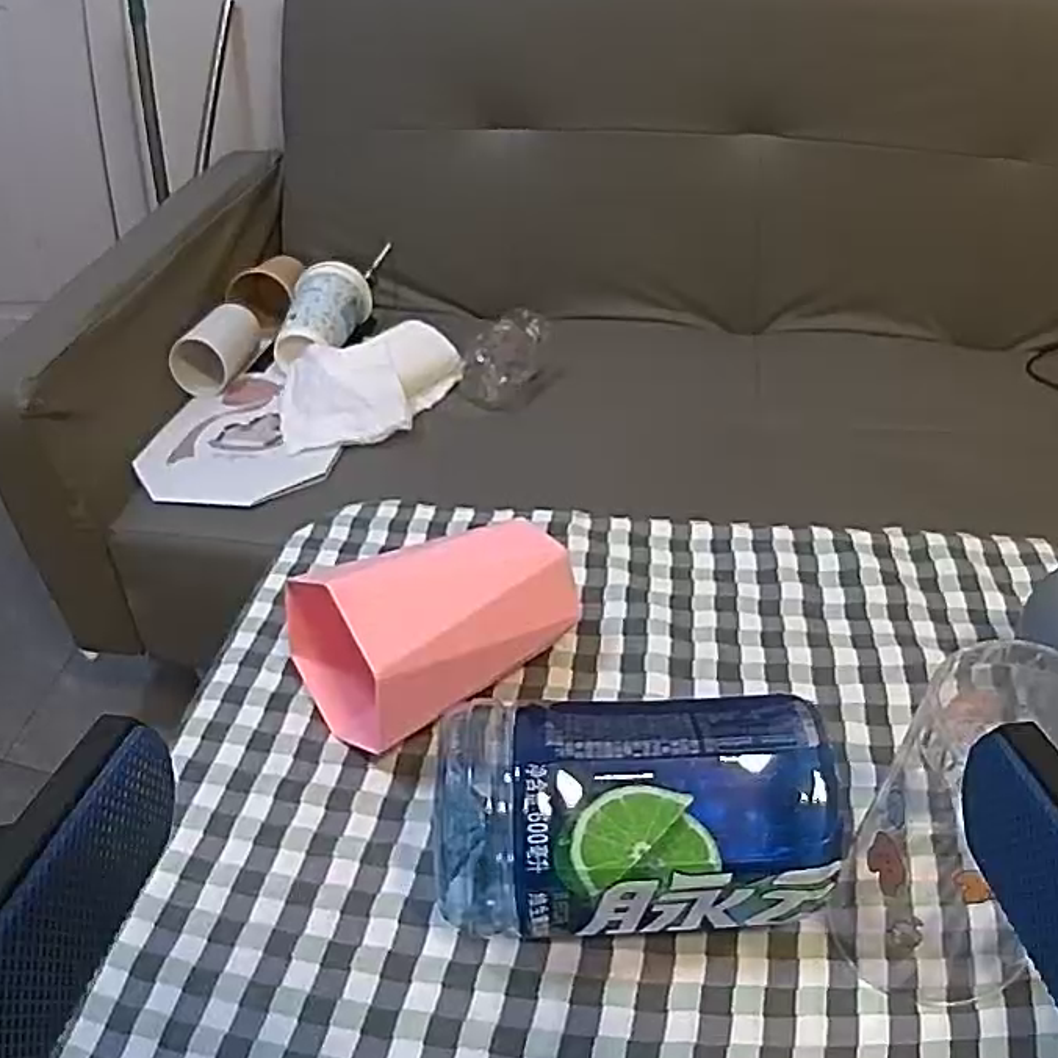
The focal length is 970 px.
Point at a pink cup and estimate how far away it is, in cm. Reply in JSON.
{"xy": [431, 628], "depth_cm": 31.4}
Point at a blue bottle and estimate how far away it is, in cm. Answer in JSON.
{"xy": [642, 816], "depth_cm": 23.9}
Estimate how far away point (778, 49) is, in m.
1.007
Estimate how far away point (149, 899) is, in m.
0.268
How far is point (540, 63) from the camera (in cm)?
104.9
